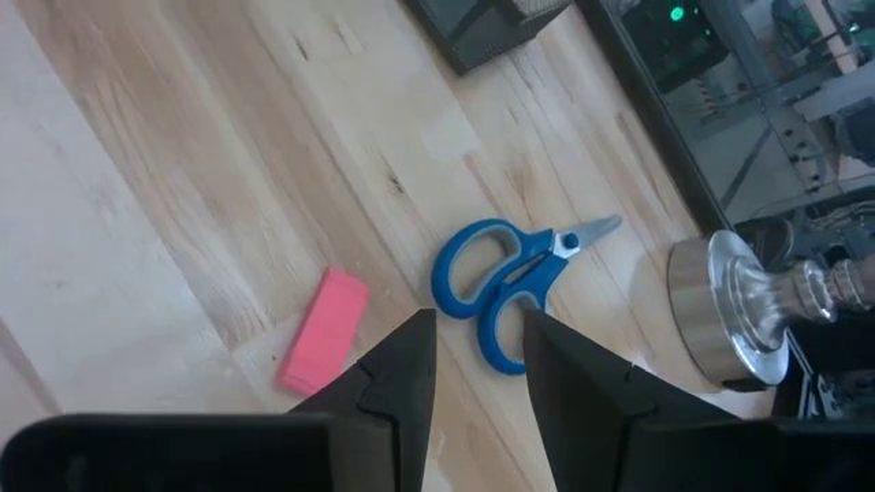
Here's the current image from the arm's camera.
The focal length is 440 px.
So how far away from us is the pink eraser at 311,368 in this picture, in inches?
6.2 inches
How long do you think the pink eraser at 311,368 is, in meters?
0.047 meters
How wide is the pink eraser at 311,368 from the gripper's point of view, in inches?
0.8 inches
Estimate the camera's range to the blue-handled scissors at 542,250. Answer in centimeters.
25.1 centimeters
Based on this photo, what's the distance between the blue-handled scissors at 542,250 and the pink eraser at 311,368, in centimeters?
14.6 centimeters
